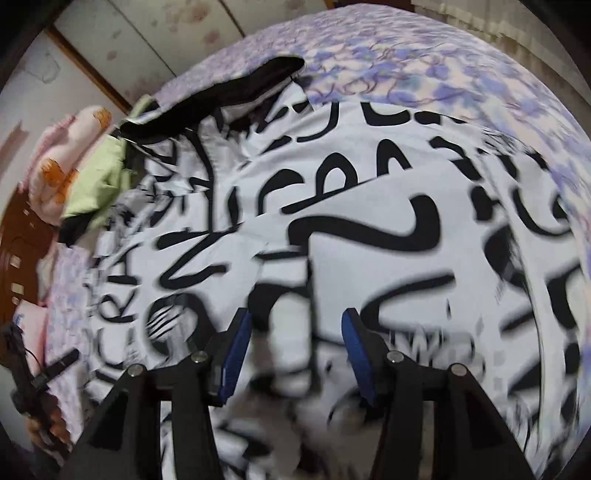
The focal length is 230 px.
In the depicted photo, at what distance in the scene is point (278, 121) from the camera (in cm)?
21.1

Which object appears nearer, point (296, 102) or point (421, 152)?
point (421, 152)

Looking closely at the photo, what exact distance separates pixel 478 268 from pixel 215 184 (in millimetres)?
253

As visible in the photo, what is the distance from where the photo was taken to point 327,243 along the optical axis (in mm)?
158

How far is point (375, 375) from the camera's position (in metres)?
0.070

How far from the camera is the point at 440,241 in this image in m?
0.126

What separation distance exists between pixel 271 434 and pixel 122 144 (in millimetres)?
445

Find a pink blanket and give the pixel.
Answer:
(73, 140)

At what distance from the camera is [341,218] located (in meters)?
0.160

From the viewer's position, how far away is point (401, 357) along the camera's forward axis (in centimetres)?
7.4

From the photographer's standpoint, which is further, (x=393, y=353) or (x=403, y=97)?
(x=403, y=97)

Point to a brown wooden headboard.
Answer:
(23,236)

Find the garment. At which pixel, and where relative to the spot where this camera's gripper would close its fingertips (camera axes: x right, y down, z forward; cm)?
(369, 221), offset (5.0, -5.9, 2.2)

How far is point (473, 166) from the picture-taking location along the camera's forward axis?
128 millimetres

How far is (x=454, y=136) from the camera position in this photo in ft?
0.469

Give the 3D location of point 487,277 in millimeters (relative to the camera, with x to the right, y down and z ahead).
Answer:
(119, 14, 103)

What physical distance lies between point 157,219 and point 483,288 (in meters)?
0.329

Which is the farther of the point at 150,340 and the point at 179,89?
the point at 179,89

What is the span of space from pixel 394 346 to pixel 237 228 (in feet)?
0.504

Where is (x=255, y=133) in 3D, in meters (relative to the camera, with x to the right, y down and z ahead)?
(-0.045, -0.134, 0.223)
